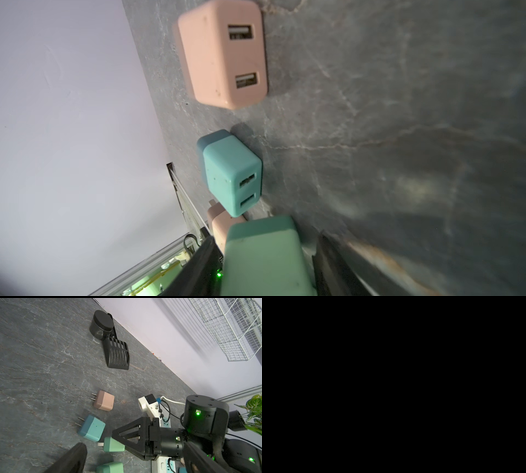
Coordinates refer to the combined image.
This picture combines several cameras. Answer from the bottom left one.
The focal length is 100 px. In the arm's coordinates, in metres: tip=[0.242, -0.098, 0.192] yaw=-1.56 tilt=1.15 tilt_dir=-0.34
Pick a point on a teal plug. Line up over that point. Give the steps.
Teal plug: at (92, 429)
Going straight down, the gripper lands at: (80, 453)
Offset right in the picture ≈ 0.007 m
Offset up in the picture ≈ 0.040 m
Picture right, in the arm's axes = (cos(yaw), sin(yaw)) = (cos(-1.56), sin(-1.56)) = (0.011, -1.000)
Picture up, in the arm's axes = (-sin(yaw), cos(yaw)) = (1.000, 0.011)
Move = offset right * picture right + offset up * picture up = 0.007 * (0.011, -1.000) + 0.040 * (1.000, 0.011) = (0.040, -0.007) m
Goal = tip + move = (0.242, -0.098) + (0.040, -0.007) = (0.282, -0.105) m
Length of the move = sqrt(0.040^2 + (-0.007)^2) = 0.041 m
Already lined up (within 0.02 m)? 0.041 >= 0.02, so no
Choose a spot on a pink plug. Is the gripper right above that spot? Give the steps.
Pink plug: at (104, 401)
Going straight down, the gripper lands at: (80, 453)
Offset right in the picture ≈ 0.023 m
Offset up in the picture ≈ 0.107 m
Picture right, in the arm's axes = (cos(yaw), sin(yaw)) = (cos(-1.56), sin(-1.56)) = (0.011, -1.000)
Picture up, in the arm's axes = (-sin(yaw), cos(yaw)) = (1.000, 0.011)
Move = offset right * picture right + offset up * picture up = 0.023 * (0.011, -1.000) + 0.107 * (1.000, 0.011) = (0.107, -0.022) m
Goal = tip + move = (0.242, -0.098) + (0.107, -0.022) = (0.349, -0.120) m
Length of the move = sqrt(0.107^2 + (-0.022)^2) = 0.109 m
Lined up (within 0.02 m)? 0.109 >= 0.02, so no
